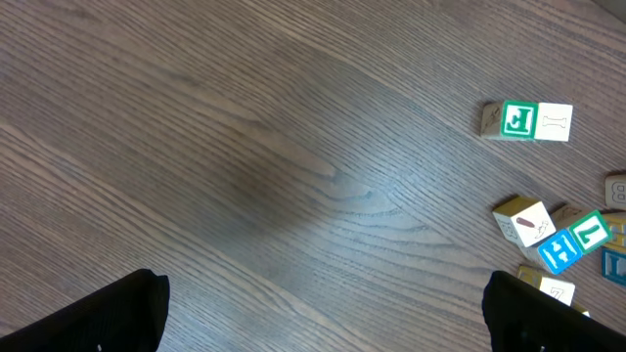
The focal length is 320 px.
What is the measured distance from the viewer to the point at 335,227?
0.298m

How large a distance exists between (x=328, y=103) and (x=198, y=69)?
122mm

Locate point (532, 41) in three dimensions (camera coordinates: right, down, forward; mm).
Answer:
(203, -126, 293)

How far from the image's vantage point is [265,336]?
0.994 feet

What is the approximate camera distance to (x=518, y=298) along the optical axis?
0.247 ft

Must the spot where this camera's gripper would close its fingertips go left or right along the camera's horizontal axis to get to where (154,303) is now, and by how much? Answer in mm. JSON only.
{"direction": "left", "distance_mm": 47}

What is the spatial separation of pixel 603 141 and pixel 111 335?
399 millimetres

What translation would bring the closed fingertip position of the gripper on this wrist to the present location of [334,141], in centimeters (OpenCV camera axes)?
(1.9, -6.7, 19.8)

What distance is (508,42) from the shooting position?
292 millimetres

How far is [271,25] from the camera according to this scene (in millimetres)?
286

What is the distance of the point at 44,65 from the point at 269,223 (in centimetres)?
24.8

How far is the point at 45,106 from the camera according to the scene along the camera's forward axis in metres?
0.286

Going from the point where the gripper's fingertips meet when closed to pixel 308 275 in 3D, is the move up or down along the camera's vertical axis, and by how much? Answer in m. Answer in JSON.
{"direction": "down", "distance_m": 0.059}

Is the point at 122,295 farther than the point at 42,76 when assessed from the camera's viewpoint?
No

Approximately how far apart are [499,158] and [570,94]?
0.091 metres

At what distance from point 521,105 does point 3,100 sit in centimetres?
45.4

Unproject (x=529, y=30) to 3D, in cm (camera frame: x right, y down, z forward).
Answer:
(20.0, -13.6, 29.2)

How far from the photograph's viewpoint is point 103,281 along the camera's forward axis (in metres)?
0.296

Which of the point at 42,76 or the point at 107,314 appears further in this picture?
the point at 42,76

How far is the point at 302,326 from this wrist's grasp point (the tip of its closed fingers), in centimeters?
23.5

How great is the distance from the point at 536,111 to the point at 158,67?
1.084ft

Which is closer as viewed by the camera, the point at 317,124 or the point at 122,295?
the point at 122,295

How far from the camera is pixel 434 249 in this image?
0.301 metres

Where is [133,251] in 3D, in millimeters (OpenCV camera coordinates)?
(-170, 70, 295)

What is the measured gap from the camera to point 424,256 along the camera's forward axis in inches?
11.88
